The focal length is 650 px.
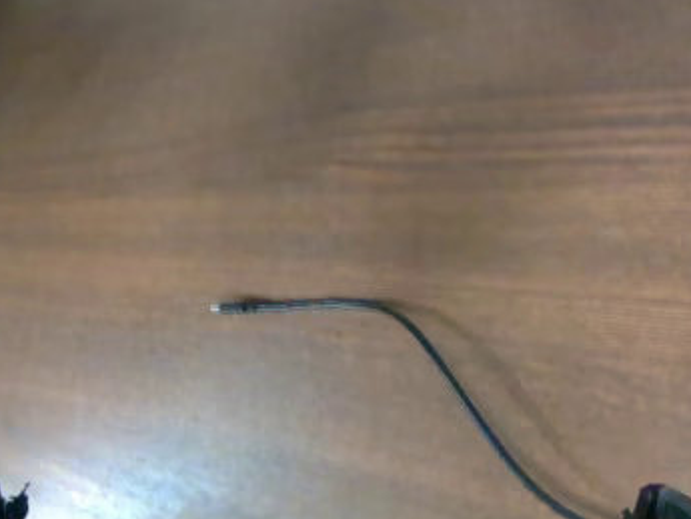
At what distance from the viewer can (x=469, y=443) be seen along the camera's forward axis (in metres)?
0.331

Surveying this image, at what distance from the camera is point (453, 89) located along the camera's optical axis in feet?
1.261

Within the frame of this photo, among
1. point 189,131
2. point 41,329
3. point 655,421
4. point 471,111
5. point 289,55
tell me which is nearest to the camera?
point 655,421

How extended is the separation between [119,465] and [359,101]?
0.307 m

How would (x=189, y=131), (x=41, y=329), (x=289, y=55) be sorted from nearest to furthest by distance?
(x=289, y=55), (x=189, y=131), (x=41, y=329)

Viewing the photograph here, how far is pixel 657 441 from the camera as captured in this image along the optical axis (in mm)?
287

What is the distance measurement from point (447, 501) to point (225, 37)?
37.4cm

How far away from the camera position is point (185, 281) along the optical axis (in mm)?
467

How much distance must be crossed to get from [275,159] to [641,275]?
246mm

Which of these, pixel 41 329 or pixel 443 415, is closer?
pixel 443 415

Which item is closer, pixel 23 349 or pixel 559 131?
pixel 559 131

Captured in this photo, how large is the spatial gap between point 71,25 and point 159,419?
0.419 metres

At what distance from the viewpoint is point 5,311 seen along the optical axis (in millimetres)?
588

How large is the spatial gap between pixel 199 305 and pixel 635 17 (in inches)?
12.49

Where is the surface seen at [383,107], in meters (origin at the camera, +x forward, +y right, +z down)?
(0.408, 0.023, -0.094)

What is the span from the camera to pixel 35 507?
1.647ft

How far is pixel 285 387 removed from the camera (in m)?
0.400

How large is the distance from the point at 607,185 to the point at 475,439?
14.3 cm

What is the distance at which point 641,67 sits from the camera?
0.330m

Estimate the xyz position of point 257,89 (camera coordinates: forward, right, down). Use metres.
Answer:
(0.474, -0.065, -0.124)

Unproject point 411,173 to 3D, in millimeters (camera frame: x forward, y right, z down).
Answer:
(386, 38, -50)

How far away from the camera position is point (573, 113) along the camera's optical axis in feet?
1.124

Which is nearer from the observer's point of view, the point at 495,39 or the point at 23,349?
the point at 495,39
